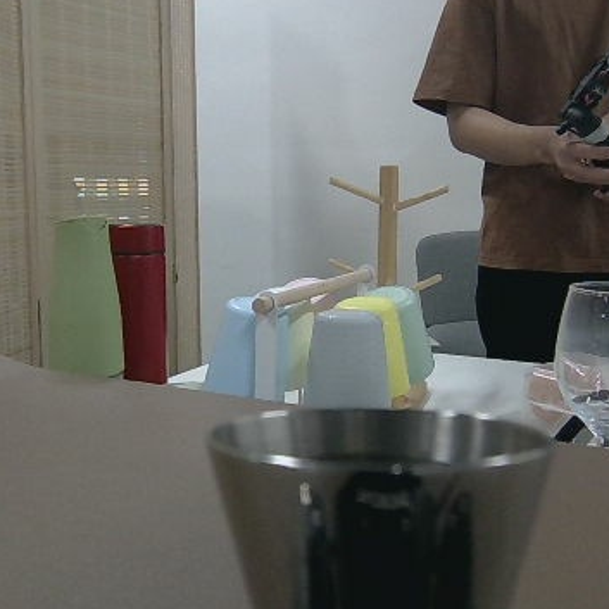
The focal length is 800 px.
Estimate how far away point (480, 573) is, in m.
0.187
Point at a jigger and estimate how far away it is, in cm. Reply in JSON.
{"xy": [380, 523], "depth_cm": 17.2}
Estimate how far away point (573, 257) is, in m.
1.471
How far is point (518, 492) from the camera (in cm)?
19.2
